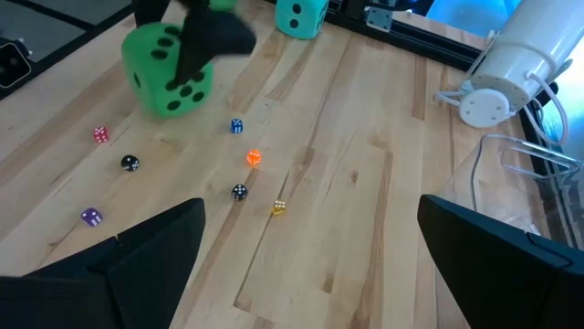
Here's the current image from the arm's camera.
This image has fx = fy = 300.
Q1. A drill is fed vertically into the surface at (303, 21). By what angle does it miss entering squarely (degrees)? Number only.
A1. 89

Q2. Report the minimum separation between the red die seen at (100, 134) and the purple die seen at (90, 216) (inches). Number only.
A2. 3.6

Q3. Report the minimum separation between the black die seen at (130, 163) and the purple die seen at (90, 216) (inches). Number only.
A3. 2.1

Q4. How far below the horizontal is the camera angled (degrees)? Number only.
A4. 53

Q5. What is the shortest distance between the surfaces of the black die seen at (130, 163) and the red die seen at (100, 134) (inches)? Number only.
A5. 1.7

